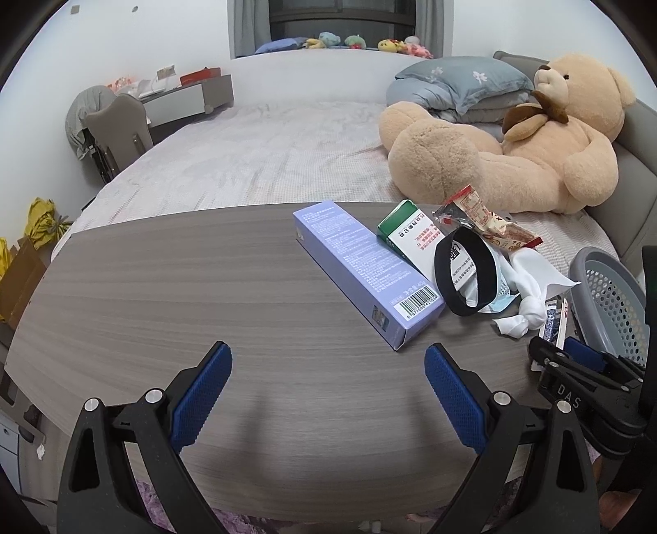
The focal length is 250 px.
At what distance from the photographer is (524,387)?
0.459 ft

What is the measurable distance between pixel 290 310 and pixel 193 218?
202 mm

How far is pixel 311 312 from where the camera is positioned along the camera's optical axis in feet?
0.638

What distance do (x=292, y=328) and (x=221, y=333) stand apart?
0.057 metres

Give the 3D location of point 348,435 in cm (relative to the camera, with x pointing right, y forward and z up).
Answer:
(1.2, 13.2, -9.8)

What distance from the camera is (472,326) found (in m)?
0.182

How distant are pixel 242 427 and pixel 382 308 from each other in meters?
0.121

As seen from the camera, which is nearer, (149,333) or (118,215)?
(149,333)

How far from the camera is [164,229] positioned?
27.7 cm

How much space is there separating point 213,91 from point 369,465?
167.9cm

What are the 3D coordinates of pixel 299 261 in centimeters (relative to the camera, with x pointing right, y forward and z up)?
(-2.8, 23.4, 1.3)

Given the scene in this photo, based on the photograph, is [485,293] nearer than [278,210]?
Yes

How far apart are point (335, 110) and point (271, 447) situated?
142.1 cm

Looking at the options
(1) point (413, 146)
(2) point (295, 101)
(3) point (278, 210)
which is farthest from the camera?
(2) point (295, 101)

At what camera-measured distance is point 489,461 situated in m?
0.041

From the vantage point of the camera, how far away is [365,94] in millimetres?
1333

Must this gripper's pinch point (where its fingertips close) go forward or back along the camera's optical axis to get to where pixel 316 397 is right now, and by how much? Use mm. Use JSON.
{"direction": "forward", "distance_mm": 19}

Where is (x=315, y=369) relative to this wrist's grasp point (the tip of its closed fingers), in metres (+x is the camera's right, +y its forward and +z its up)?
(-0.009, 0.033, -0.029)

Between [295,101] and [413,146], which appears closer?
[413,146]

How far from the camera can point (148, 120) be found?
39.13 inches

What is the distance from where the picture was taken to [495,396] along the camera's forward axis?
6.6 centimetres

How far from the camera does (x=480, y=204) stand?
0.190m

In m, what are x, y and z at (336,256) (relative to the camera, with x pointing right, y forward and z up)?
(0.006, 0.192, 0.014)

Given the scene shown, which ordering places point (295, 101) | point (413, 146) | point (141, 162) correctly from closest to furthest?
point (413, 146)
point (141, 162)
point (295, 101)

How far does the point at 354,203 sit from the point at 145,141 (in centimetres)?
137.4

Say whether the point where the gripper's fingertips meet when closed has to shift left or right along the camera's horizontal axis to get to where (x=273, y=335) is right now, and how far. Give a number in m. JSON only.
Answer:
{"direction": "left", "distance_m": 0.041}

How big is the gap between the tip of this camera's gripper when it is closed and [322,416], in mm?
55
